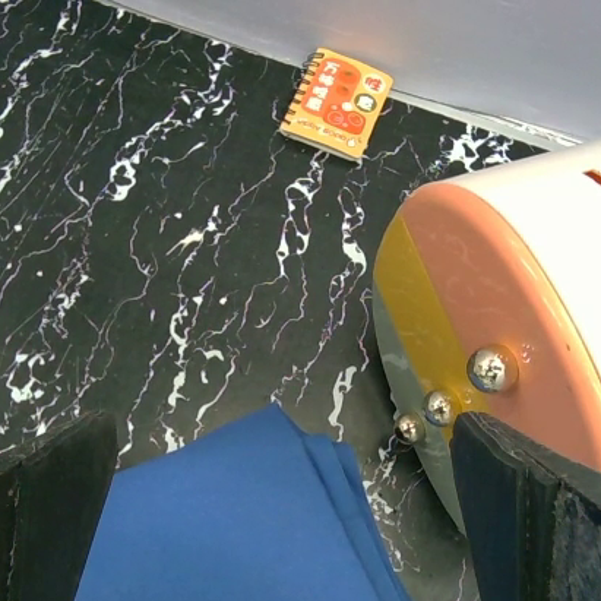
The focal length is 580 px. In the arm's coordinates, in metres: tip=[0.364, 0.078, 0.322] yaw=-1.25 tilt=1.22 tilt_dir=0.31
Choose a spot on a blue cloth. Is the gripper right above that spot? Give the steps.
Blue cloth: pixel (240, 584)
Spot straight below the gripper: (278, 503)
Offset right in the picture ≈ -0.023 m
Offset up in the picture ≈ -0.047 m
Picture right, in the arm's axes = (cos(yaw), sin(yaw)) = (cos(-1.25), sin(-1.25)) = (0.315, -0.949)
Picture up, in the arm's axes = (-sin(yaw), cos(yaw)) = (0.949, 0.315)
Move = offset right * picture right + offset up * picture up = -0.023 * (0.315, -0.949) + (-0.047) * (0.949, 0.315) = (-0.052, 0.007) m
Goal = tip + move = (0.364, 0.078) + (-0.052, 0.007) = (0.312, 0.085) m
Length of the move = sqrt((-0.052)^2 + 0.007^2) = 0.052 m
Lined up (within 0.02 m)? 0.052 >= 0.02, so no
